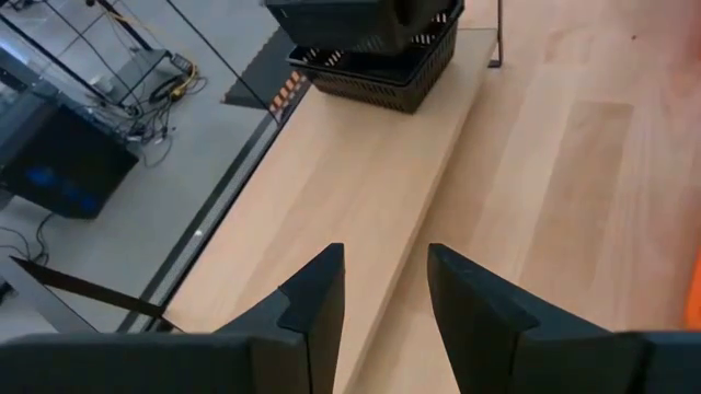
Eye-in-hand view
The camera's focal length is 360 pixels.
Question: How far back from the lens is the shelf ledge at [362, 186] in inches?
Answer: 13.1 in

Question: Where is the shelf ledge left-right relative to the gripper fingers, and how far in inches?
Answer: Left: 0.1 in

